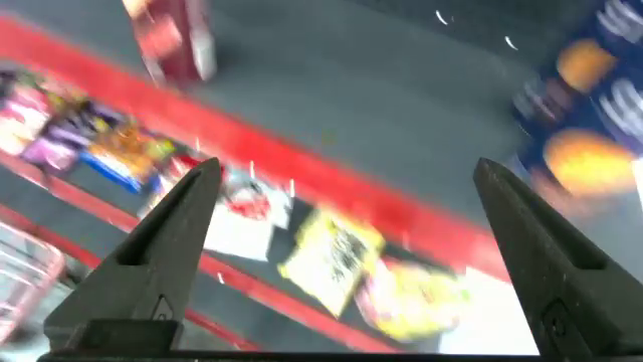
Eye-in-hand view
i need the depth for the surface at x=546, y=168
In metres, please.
0.229 m, roughly.
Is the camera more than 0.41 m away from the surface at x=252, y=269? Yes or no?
yes
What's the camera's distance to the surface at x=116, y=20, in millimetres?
Its depth is about 330 mm.
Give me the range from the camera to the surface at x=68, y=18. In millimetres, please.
Looks like 319 mm.
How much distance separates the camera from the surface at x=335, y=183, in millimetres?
276 mm, roughly.
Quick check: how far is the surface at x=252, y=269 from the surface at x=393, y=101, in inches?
I'd say 17.5 in.
